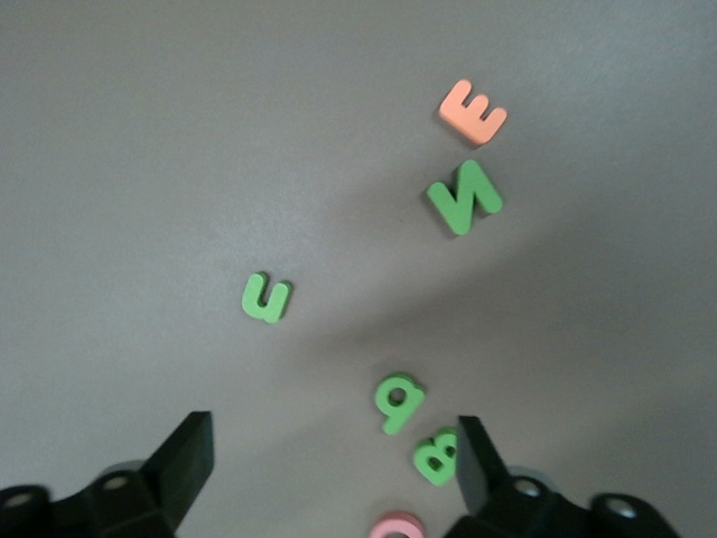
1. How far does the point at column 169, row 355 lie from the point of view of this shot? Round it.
Depth: 26 centimeters.
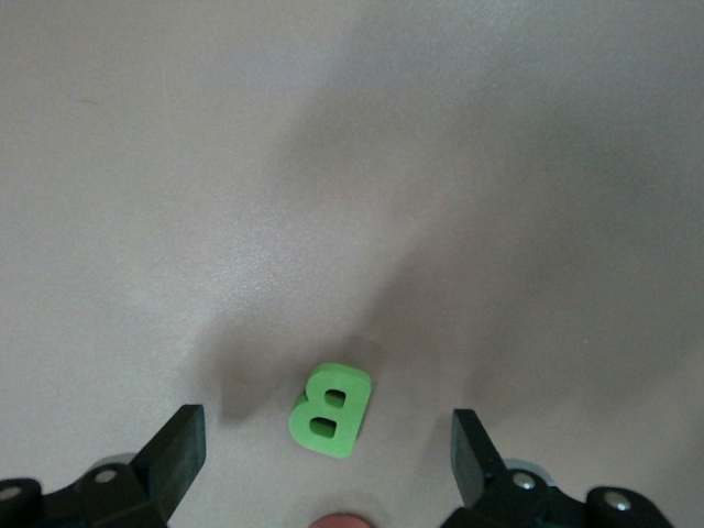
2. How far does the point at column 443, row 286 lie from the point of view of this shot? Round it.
Depth: 15 centimeters.
